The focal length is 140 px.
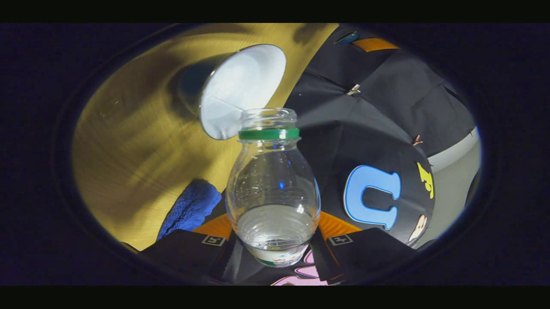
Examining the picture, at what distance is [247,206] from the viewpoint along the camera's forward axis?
3.06 inches

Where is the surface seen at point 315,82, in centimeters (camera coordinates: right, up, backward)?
(16.3, 35.4, -46.5)

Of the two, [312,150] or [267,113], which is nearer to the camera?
[267,113]

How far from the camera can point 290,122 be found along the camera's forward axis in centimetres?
8.0

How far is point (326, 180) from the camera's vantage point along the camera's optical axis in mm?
357

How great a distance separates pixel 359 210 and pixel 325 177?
6.40 inches

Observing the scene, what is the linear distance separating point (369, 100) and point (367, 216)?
1.700ft

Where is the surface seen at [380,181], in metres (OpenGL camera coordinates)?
(0.336, -0.085, -0.338)

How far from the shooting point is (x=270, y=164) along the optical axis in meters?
0.078

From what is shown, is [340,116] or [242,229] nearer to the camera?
[242,229]

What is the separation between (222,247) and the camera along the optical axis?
0.062 meters

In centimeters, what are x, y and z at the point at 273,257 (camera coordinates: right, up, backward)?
(-0.2, -9.1, -8.3)

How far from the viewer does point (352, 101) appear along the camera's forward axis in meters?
0.437

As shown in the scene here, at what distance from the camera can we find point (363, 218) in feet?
1.028

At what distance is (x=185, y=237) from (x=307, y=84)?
1.949 ft

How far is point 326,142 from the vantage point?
39.1 centimetres

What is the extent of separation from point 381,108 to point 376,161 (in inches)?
11.75

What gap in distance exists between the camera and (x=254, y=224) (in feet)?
0.253

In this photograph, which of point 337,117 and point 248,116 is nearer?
point 248,116

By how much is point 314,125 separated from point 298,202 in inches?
14.92

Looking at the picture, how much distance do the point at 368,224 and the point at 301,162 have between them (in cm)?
42.0
